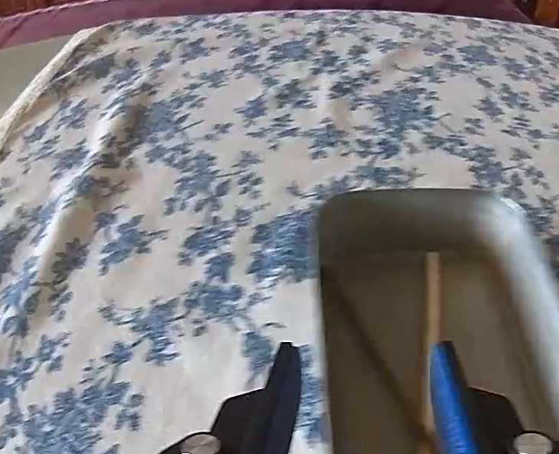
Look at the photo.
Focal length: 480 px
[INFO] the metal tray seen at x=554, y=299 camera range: 8.0 inches
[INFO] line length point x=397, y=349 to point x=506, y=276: 3.4 inches
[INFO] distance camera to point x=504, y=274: 10.7 inches
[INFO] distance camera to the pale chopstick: 10.4 inches
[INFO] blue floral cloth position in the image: x=184, y=176
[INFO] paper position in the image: not in frame
